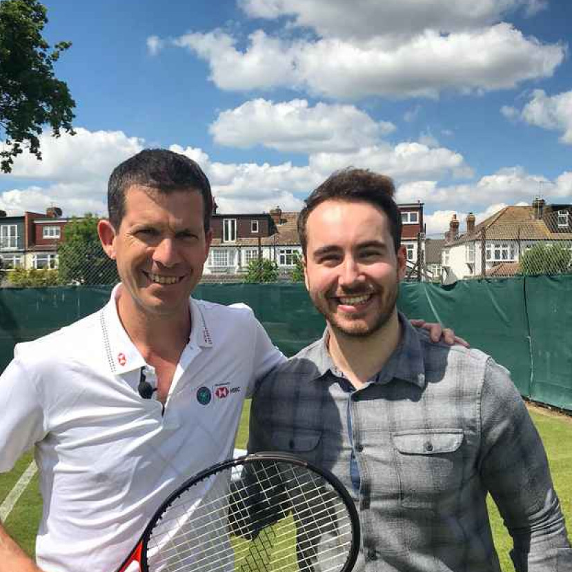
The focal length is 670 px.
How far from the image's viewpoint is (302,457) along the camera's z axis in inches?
72.1

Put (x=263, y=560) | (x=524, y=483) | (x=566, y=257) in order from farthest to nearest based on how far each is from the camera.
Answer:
(x=566, y=257) > (x=263, y=560) > (x=524, y=483)

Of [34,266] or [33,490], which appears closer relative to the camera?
[33,490]

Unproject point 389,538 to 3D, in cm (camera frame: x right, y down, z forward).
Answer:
(27, 65, 171)

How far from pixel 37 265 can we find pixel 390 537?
208 feet

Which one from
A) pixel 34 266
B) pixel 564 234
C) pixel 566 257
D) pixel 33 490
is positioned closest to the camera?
pixel 33 490

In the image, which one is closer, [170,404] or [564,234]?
[170,404]

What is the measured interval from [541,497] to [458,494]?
0.71ft

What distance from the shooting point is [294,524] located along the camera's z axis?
1903 millimetres

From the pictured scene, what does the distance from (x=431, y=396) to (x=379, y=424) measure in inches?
6.3

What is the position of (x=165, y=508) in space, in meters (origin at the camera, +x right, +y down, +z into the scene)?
(-0.31, 0.58, 1.74)

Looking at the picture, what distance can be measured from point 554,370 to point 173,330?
28.2ft

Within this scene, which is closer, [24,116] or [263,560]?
[263,560]

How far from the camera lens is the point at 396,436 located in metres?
1.78

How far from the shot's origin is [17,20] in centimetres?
1758

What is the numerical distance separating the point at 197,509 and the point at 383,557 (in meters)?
0.52

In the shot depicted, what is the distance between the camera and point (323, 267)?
1913 millimetres

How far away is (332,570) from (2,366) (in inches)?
489

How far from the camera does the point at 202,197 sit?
1.94 meters

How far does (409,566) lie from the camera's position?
1698mm

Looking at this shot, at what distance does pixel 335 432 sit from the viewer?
6.01 ft

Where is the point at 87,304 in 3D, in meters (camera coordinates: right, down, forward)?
(-3.82, 0.36, 12.96)

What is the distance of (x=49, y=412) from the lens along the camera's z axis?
179 centimetres
